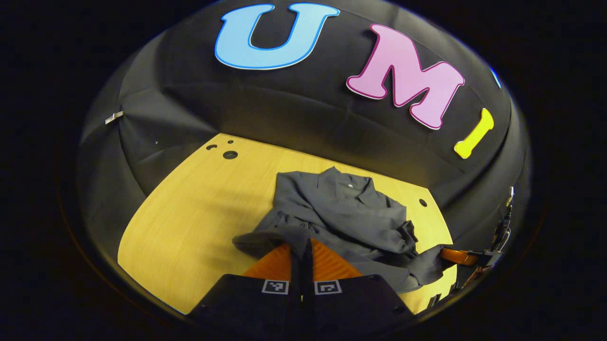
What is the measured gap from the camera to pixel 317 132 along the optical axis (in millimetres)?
483

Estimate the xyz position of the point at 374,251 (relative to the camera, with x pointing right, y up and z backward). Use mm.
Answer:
(178, -219, -304)

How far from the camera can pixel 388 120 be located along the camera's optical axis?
377 millimetres

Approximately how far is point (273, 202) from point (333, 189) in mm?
197

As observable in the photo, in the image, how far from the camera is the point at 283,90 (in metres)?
0.36

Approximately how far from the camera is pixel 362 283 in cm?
6.2

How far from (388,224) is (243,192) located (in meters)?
0.44

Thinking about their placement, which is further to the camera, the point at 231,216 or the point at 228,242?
the point at 231,216

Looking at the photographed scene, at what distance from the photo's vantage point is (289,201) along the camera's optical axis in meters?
0.39

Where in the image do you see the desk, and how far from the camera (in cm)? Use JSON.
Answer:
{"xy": [198, 213], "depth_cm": 30.4}

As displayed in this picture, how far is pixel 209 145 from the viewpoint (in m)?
0.52

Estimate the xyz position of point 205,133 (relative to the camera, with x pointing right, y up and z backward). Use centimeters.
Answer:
(-42.3, 20.2, -53.5)

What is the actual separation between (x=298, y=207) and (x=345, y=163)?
1.044ft

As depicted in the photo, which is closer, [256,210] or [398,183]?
[256,210]

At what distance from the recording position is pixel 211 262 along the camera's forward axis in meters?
0.22

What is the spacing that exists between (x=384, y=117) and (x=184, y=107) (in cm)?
72.1

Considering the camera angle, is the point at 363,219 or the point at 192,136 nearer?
the point at 363,219

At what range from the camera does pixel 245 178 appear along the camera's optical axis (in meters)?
0.44
